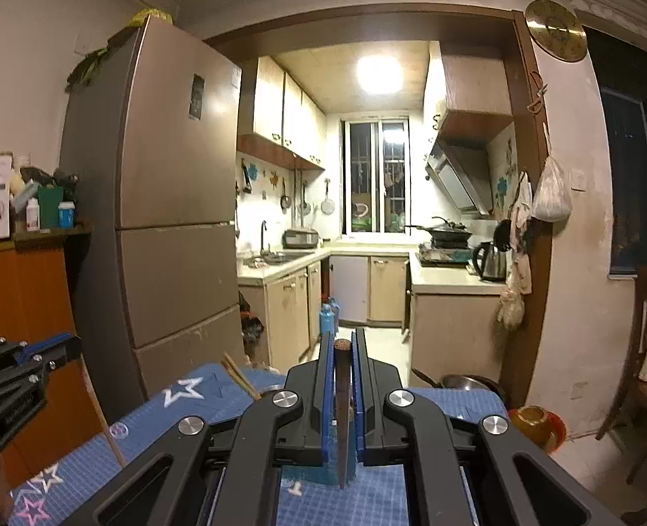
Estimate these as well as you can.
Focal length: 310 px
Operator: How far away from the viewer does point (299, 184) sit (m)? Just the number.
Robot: 3.47
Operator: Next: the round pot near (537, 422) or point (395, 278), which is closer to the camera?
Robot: round pot near (537, 422)
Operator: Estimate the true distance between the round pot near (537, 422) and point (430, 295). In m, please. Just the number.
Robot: 0.81
